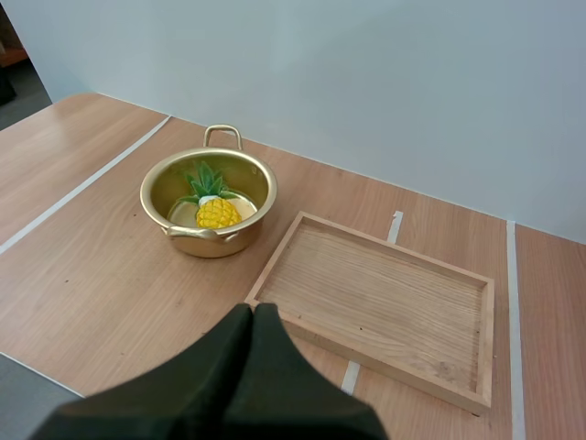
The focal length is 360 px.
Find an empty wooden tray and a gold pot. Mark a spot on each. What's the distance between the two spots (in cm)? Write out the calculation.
Empty wooden tray: at (380, 303), depth ≈ 41.3 cm
Gold pot: at (194, 243), depth ≈ 41.3 cm
Offset in the image plane ≈ 22.8 cm
Depth offset = 41.3 - 41.3 = 0.0 cm
Total distance = √(offset in the image plane² + depth offset²) = √(22.8² + 0.0²) = 22.8 cm
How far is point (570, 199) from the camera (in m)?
0.484
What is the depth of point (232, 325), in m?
0.096
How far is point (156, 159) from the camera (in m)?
0.577
